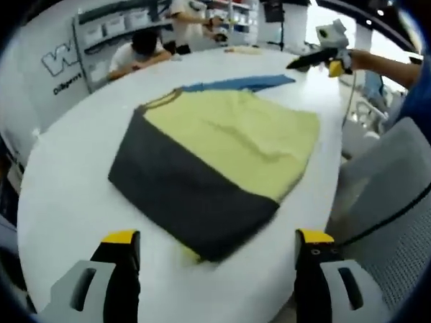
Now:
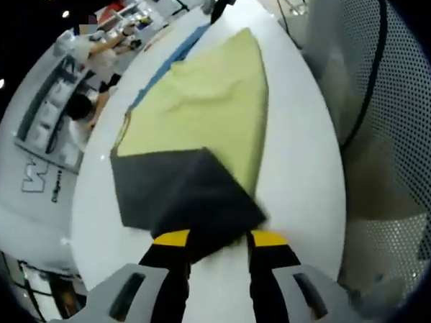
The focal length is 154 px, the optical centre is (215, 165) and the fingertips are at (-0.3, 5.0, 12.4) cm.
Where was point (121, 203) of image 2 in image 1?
[119, 159]
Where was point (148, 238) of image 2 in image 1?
[122, 212]
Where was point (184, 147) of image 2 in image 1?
[212, 165]
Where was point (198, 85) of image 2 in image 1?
[254, 127]
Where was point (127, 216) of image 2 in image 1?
[117, 175]
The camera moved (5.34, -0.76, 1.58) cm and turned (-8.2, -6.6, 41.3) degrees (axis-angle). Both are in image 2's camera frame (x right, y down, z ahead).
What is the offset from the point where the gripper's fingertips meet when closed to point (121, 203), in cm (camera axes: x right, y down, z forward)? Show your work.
Match in image 1: (119, 159)
Lens distortion: too large to triangulate
Depth ≈ 24.6 cm
Right of the camera ≈ -17.7 cm
Down from the camera ≈ 7.2 cm
From the fingertips = (right, down, depth) - fingertips = (-17.7, 7.2, 24.6) - (-0.3, 5.0, 12.4) = (-17.4, 2.2, 12.2) cm
Between the fingers? no
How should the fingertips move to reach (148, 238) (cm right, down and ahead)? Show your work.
Match in image 1: (122, 212)
Lens distortion: too large to triangulate
Depth ≈ 19.6 cm
Right of the camera ≈ -10.0 cm
Down from the camera ≈ 11.0 cm
From the fingertips = (right, down, depth) - fingertips = (-10.0, 11.0, 19.6) - (-0.3, 5.0, 12.4) = (-9.7, 6.0, 7.2) cm
Between the fingers? no
